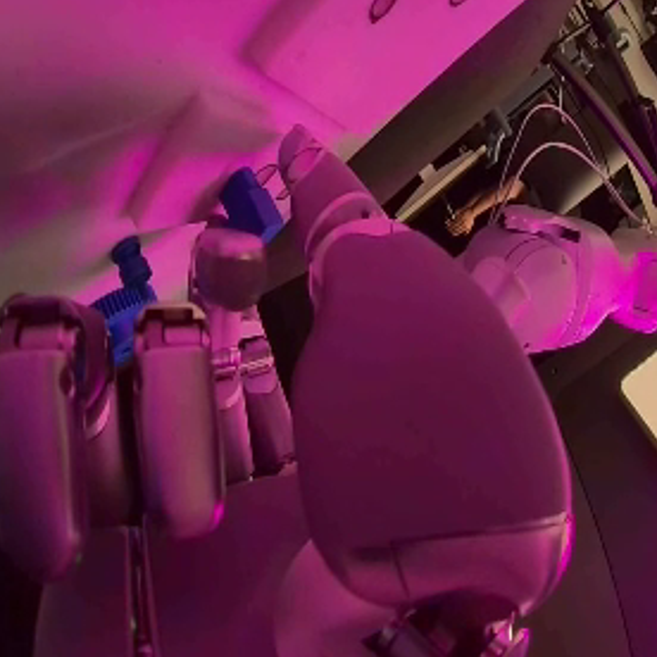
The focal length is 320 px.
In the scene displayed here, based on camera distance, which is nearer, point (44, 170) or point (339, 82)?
point (44, 170)

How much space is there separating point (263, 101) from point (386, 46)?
0.055 m

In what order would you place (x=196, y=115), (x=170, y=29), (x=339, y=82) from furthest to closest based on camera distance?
(x=339, y=82)
(x=196, y=115)
(x=170, y=29)

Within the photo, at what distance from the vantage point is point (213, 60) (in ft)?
0.238

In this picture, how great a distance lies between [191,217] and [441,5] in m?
0.129

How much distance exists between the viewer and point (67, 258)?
94 millimetres

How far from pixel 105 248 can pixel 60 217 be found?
3.4 cm

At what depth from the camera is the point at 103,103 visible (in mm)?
58

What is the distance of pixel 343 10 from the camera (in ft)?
0.250

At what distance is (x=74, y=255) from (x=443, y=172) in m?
1.584

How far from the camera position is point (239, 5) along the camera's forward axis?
0.204ft

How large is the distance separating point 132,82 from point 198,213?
0.218 ft

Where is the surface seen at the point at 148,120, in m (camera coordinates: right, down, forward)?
(-0.051, -0.047, 0.074)

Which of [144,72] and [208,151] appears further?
[208,151]

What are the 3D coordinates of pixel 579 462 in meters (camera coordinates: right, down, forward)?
(1.593, 0.717, 1.654)

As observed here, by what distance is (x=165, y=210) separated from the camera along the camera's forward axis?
106mm

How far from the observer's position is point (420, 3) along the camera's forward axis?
0.305 ft

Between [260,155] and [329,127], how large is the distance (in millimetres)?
50

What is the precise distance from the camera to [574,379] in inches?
86.80

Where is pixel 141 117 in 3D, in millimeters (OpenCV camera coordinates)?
(-52, -46, 72)

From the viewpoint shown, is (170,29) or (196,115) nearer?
(170,29)

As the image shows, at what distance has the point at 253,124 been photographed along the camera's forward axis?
0.102 metres

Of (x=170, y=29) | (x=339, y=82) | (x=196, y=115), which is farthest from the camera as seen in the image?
(x=339, y=82)
